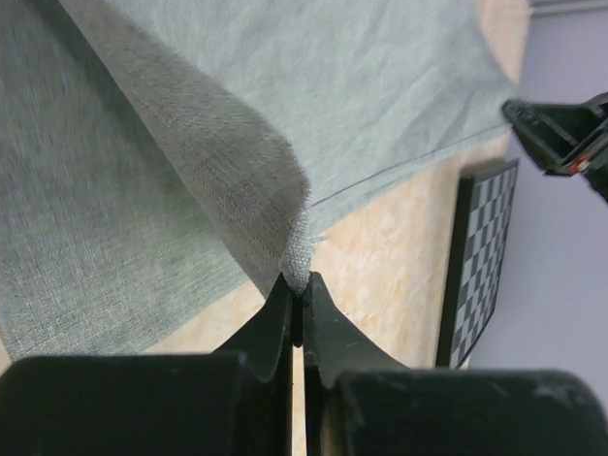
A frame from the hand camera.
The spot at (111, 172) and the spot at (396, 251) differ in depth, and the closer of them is the spot at (111, 172).
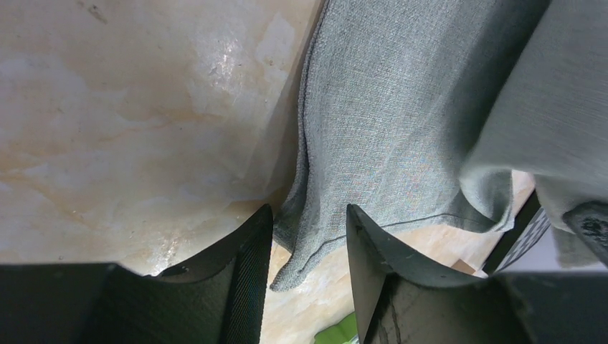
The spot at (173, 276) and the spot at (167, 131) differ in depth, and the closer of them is the spot at (173, 276).
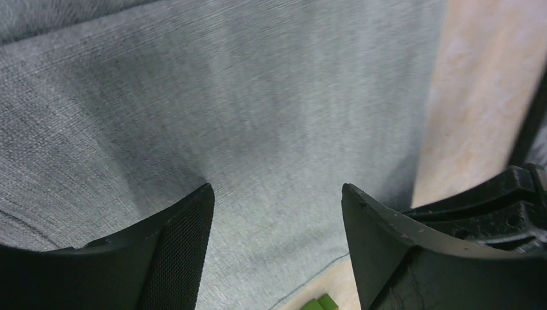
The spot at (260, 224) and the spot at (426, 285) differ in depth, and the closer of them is the spot at (426, 285).
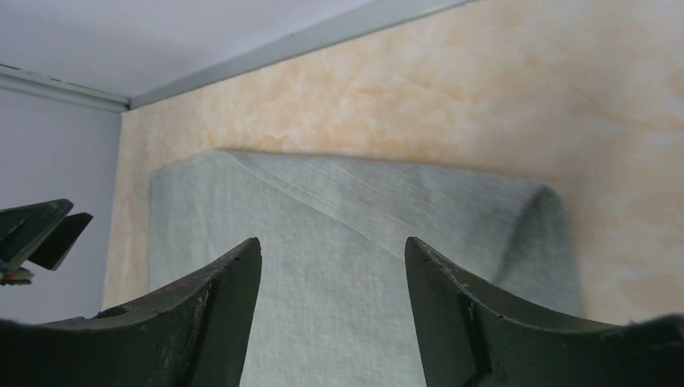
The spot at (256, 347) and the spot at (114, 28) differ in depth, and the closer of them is the spot at (256, 347).
